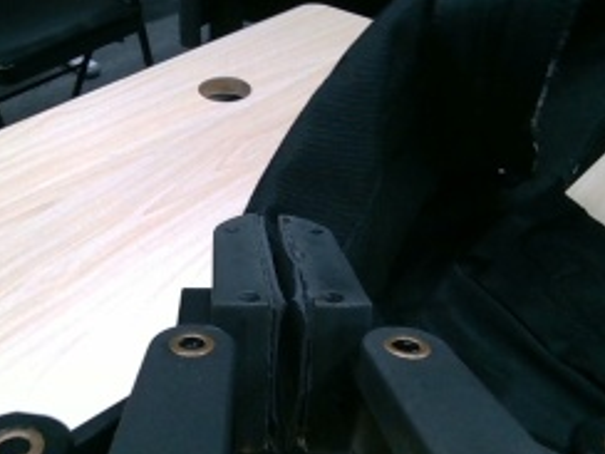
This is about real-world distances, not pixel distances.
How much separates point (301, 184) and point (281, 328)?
97mm

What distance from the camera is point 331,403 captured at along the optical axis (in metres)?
0.085

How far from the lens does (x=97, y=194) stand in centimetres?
37.0

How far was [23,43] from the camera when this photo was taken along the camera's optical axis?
0.991m

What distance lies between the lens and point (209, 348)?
7.2cm

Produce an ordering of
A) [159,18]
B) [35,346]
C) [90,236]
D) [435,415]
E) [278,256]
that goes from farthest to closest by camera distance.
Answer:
[159,18] → [90,236] → [35,346] → [278,256] → [435,415]

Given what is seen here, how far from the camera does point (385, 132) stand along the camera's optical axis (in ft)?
0.578

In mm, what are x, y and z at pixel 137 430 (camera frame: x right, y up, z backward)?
(-18, -22, -56)

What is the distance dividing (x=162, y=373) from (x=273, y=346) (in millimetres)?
22

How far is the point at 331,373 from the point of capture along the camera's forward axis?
83mm

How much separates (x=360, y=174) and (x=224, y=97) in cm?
34.4

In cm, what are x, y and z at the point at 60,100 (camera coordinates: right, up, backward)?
(-74.5, 39.1, -157.4)

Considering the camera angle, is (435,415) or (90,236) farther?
(90,236)

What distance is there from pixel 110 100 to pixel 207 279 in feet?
0.777

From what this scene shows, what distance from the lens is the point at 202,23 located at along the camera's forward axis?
1.536 m

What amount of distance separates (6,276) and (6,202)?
0.075 metres

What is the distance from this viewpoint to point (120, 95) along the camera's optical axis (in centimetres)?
47.8

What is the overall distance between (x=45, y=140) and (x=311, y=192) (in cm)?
32.2

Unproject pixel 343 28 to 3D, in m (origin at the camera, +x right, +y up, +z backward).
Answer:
(0.044, 0.227, -0.634)

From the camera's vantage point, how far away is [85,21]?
109.4 centimetres

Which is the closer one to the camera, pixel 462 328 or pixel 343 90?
pixel 343 90

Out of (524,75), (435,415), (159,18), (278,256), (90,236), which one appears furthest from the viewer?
(159,18)
